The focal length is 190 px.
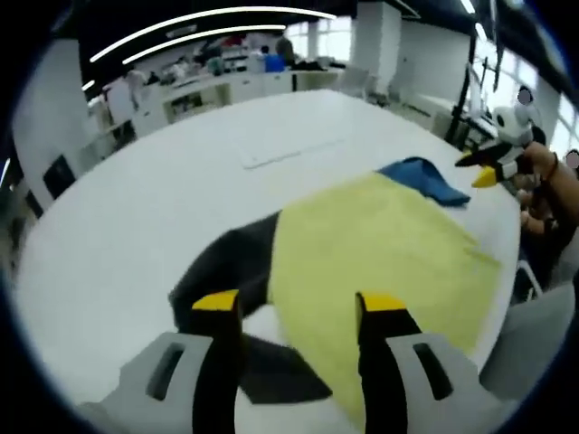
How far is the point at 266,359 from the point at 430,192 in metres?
0.416

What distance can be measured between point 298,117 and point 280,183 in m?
0.389

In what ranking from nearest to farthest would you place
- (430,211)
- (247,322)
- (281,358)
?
(281,358)
(247,322)
(430,211)

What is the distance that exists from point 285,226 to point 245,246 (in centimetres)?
6.7

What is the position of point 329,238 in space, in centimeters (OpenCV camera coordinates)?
(4.7, 3.6, 26.7)

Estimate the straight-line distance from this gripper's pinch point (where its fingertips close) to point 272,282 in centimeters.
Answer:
10.7

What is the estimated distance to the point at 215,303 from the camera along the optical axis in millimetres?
83

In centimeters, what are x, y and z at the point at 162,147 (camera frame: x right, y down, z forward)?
(-46.5, -22.4, 52.0)

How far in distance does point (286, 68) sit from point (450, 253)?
9.209ft

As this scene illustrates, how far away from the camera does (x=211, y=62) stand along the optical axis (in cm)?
368.6

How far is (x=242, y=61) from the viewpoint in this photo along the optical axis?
3.912 m

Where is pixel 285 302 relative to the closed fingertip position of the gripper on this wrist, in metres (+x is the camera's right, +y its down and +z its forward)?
(-0.010, 0.053, 0.081)

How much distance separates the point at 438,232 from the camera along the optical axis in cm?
26.9

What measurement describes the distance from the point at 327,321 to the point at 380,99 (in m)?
3.612

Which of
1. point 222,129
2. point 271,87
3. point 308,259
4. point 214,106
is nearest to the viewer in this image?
point 308,259

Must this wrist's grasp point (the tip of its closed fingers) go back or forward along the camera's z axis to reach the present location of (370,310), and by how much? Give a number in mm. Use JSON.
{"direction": "back", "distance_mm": 39}

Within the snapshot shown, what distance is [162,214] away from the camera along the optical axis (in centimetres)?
30.7

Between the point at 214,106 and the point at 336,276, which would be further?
the point at 214,106

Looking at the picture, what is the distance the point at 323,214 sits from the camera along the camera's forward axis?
297mm

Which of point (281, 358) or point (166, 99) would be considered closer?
point (281, 358)

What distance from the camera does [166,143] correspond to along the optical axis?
0.541m

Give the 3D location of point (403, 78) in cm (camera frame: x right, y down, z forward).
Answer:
(259.3, -324.9, 325.3)

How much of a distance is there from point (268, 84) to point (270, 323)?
2.402m

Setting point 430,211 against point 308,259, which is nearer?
point 308,259

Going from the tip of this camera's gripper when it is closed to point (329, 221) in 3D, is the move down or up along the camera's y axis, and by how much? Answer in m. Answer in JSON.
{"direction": "up", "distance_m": 0.036}

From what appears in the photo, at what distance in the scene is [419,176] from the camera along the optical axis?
357 mm

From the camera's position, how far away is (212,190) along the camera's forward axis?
35.1 cm
